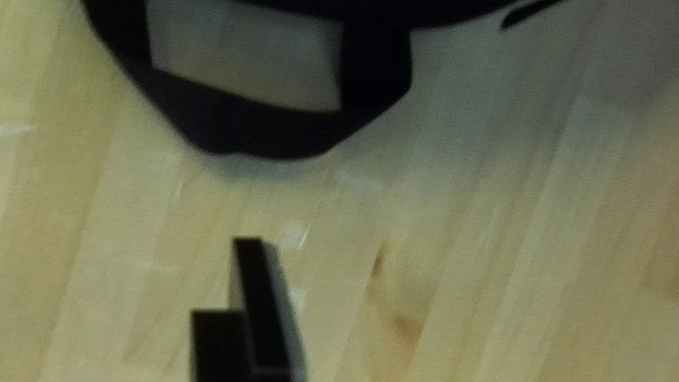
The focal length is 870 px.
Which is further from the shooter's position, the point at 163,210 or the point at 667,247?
the point at 667,247

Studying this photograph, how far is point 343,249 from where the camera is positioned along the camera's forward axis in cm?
32.8

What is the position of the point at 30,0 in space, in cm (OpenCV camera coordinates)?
(-10.4, -6.5, 28.3)

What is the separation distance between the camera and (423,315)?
0.341m

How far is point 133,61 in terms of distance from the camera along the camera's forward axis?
0.296 m

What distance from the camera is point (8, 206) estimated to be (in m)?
0.286

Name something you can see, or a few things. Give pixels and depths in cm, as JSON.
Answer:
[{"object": "handle", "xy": [249, 127], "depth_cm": 31.1}]

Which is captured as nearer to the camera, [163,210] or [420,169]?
[163,210]

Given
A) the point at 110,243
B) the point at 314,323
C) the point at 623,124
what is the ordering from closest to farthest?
1. the point at 110,243
2. the point at 314,323
3. the point at 623,124

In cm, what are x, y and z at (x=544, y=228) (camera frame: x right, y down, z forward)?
(7.7, 1.5, 35.4)

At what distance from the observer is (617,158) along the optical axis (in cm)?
36.0

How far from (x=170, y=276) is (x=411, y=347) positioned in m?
0.099

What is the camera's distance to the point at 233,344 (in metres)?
0.124

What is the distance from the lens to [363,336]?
334 millimetres

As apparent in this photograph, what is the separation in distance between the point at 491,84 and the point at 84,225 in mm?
159

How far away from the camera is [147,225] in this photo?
0.303 meters

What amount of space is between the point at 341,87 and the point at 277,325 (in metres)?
0.211

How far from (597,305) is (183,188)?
6.82 inches
